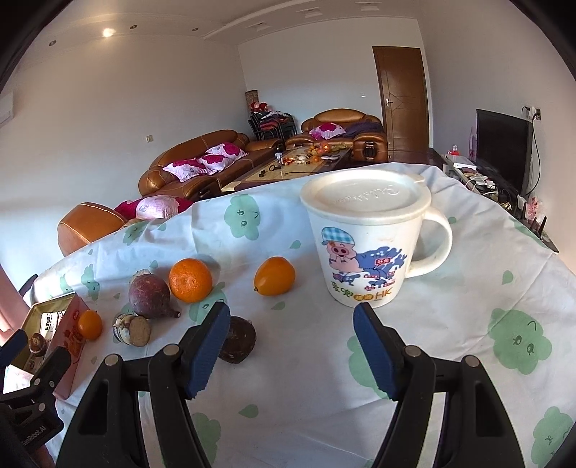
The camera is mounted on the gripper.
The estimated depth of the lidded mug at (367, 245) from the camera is 13cm.
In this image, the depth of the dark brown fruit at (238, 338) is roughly 15cm.
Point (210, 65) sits 269cm from the camera.
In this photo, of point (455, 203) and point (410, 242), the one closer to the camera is point (410, 242).
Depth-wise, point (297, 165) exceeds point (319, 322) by 158cm.
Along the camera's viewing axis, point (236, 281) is 24cm out.
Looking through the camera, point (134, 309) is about 18cm away.
